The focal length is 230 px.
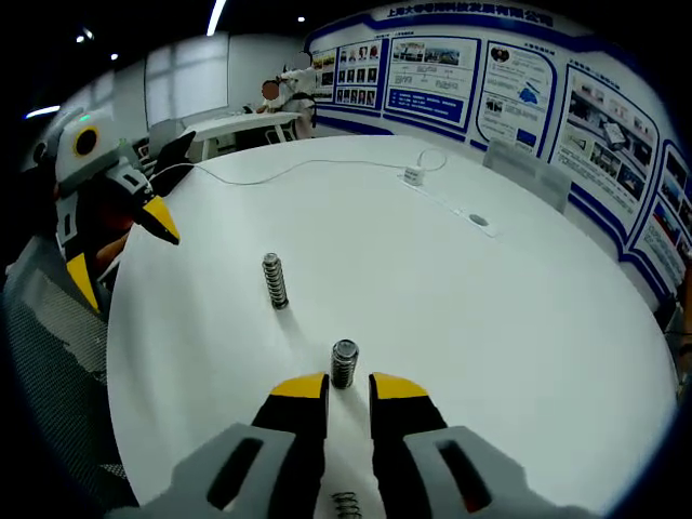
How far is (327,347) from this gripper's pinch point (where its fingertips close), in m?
0.06

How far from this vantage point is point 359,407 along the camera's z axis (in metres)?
0.14

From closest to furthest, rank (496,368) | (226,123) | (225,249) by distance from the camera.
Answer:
(496,368) → (225,249) → (226,123)

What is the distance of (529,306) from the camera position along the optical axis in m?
0.23

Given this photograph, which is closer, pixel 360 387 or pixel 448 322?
pixel 360 387

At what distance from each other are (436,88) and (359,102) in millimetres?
1316

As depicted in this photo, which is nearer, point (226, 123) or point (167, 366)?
point (167, 366)

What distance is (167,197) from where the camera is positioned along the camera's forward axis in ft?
1.26

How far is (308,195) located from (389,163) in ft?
0.98

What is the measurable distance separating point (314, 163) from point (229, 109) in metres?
4.39

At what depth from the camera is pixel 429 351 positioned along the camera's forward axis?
182 millimetres

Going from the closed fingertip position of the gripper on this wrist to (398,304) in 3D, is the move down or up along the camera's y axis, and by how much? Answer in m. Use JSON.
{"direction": "up", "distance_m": 0.025}

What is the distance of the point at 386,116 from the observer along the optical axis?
7.849 ft

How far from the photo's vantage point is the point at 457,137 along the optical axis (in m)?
1.81

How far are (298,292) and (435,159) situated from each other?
0.71 metres

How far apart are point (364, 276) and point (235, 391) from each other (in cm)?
17.1

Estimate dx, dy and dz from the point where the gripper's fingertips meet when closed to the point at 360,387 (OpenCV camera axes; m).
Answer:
(0.004, 0.030, 0.031)

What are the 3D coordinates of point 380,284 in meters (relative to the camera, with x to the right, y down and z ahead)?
(0.031, 0.018, 0.237)

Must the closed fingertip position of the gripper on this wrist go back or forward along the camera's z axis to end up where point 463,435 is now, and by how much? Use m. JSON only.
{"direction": "back", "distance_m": 0.079}

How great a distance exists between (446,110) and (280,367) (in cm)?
249.3

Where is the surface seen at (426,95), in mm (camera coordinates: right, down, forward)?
(807, -1815, 1813)

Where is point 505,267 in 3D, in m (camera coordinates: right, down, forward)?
(0.227, 0.000, 0.279)

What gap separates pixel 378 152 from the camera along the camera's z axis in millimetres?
649

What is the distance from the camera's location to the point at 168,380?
0.13 metres

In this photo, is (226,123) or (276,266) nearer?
(276,266)

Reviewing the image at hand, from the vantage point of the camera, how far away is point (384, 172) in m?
0.51

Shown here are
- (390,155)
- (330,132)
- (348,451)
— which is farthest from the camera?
(330,132)
